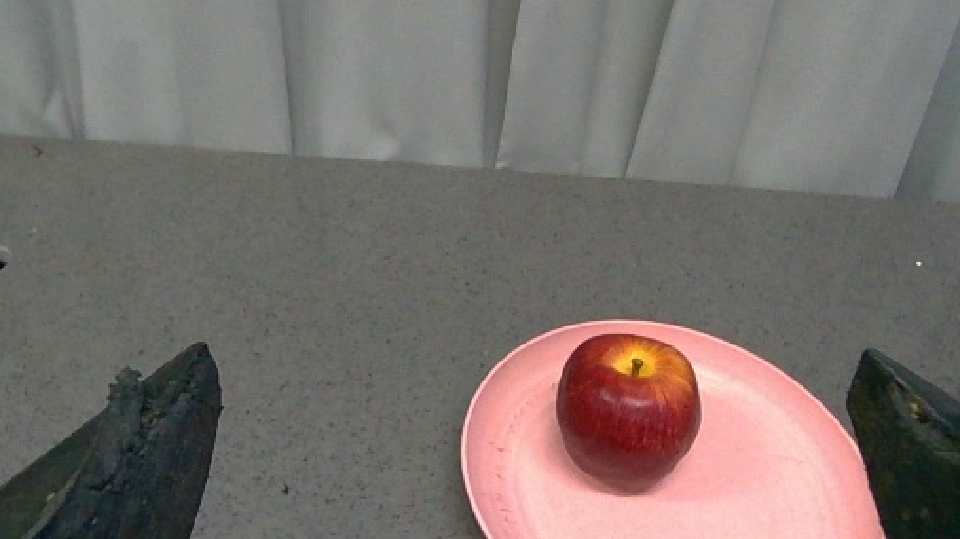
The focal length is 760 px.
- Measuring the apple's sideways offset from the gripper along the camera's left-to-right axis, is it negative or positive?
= positive
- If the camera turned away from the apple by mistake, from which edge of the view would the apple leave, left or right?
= right
